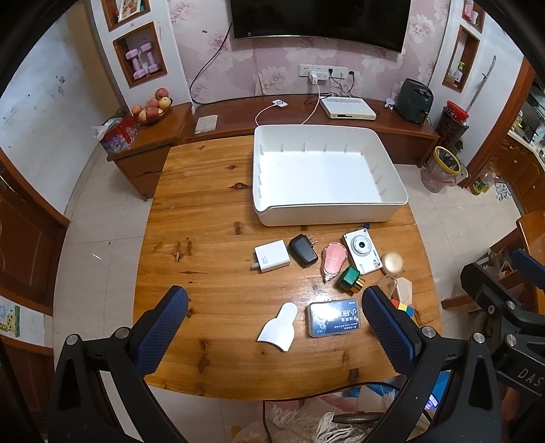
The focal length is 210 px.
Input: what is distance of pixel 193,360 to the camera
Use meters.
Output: That's 0.300 m.
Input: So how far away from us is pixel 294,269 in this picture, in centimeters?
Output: That's 38.0 cm.
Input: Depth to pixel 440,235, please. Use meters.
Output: Close to 1.085 m.
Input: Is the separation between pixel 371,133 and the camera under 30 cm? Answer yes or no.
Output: No.
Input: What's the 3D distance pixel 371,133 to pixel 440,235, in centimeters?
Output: Straight line: 112.5 cm.
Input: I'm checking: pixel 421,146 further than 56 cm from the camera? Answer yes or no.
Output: Yes.
